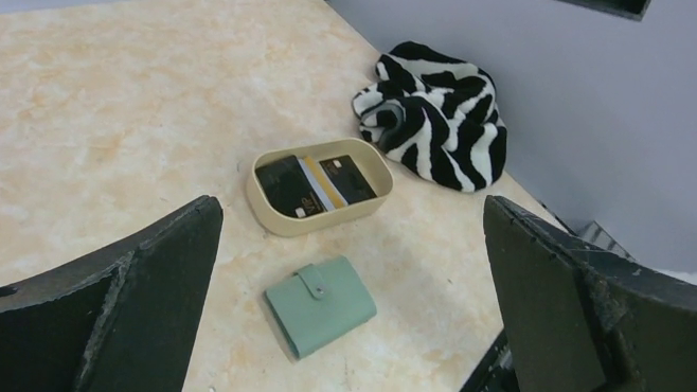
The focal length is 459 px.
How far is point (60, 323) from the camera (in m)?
0.067
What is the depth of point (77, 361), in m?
0.072
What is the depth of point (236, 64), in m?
0.700
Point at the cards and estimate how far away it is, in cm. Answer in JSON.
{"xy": [312, 183], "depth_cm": 57.0}
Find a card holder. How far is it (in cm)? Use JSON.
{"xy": [321, 305], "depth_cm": 47.7}
